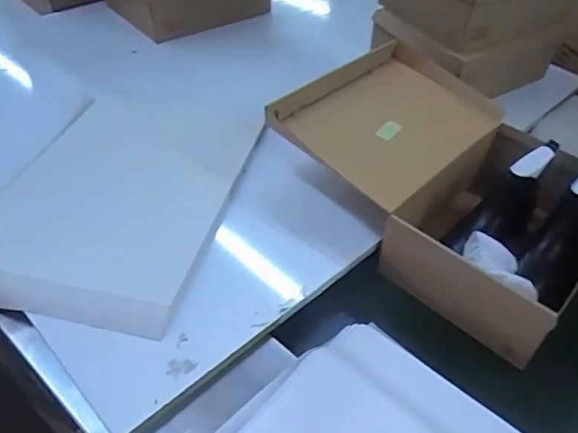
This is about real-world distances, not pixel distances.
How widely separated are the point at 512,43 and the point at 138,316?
2.917 feet

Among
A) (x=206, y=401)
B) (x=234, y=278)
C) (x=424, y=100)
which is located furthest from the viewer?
(x=424, y=100)

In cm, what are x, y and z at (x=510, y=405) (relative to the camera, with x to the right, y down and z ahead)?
(34.4, 29.3, 76.1)

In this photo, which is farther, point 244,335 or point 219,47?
point 219,47

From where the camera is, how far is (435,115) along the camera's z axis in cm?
92.9

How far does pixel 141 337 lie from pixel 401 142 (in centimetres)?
56.0

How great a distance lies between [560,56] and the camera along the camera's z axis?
1360mm

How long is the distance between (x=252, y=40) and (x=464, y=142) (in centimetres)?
68.6

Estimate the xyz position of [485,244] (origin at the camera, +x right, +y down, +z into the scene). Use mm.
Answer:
(283, 40, 708)

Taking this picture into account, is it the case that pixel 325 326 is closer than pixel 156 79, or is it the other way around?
pixel 325 326

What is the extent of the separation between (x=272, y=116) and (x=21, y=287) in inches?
16.62

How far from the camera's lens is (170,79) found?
1336 mm

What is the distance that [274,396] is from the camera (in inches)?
22.80

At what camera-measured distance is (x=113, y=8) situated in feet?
4.065

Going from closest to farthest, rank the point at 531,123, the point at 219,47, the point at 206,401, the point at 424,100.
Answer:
the point at 206,401 → the point at 424,100 → the point at 531,123 → the point at 219,47

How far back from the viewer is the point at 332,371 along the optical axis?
60.2 centimetres

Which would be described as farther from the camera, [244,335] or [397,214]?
[397,214]

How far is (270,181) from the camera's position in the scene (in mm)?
866

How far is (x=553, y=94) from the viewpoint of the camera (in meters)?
1.121

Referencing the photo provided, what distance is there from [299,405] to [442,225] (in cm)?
46.0

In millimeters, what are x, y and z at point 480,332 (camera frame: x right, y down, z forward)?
(270, 165, 696)

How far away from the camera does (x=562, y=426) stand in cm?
74.2

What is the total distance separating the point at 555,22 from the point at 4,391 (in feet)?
4.291
